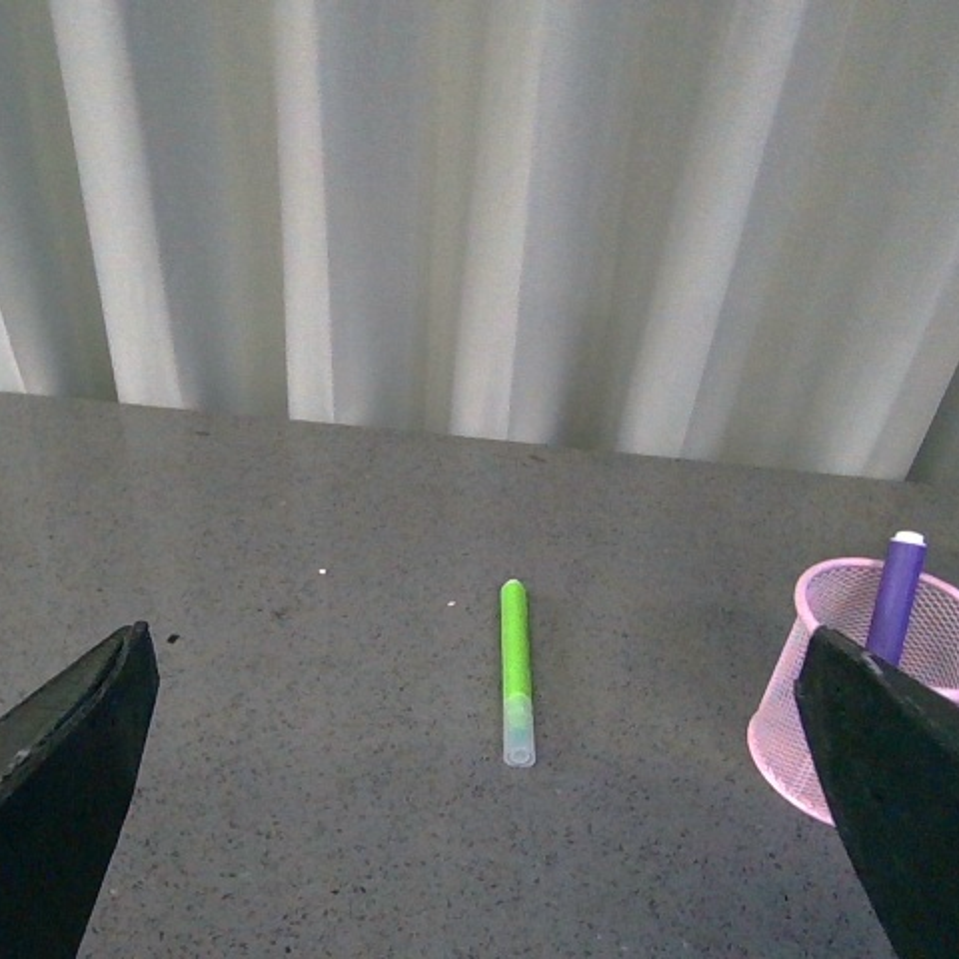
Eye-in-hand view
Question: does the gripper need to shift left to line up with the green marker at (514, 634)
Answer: No

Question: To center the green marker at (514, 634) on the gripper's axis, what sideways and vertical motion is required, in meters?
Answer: Right by 0.059 m, down by 0.233 m

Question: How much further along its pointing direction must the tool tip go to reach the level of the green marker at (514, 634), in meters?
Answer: 0.280 m

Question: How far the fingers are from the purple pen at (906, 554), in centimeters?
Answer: 34.6 cm

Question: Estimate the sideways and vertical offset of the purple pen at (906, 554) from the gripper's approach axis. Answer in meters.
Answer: Right by 0.226 m, down by 0.138 m

